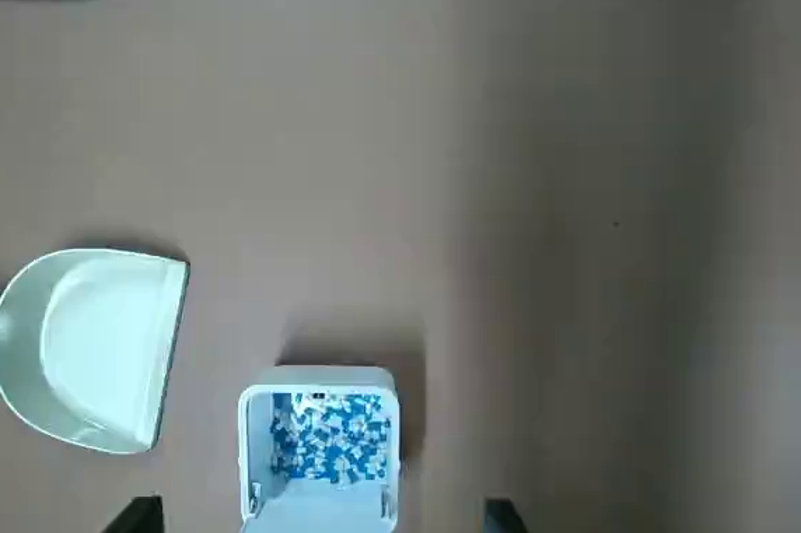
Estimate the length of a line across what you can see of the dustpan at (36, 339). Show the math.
Real span ≈ 19.3 cm
Edge pixels: (22, 419), (53, 254)
Span in the image = √((53 − 22)² + (419 − 254)²) = 168 px
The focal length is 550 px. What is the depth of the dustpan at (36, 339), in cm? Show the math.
Distance = focal length × real span ÷ span in the image = 550 × 19.3 ÷ 168 = 63.2 cm
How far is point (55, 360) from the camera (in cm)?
63.5
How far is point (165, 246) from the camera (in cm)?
61.0
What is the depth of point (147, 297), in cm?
61.8
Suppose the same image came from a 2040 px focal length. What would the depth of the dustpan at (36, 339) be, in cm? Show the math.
Distance = focal length × real span ÷ span in the image = 2040 × 19.3 ÷ 168 = 234.4 cm
